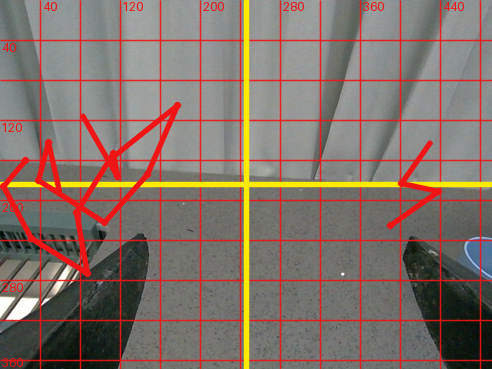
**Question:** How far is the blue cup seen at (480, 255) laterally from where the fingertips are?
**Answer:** right 0.288 m

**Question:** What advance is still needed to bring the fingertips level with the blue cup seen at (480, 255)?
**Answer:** 0.213 m

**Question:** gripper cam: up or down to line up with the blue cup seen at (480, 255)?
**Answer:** down

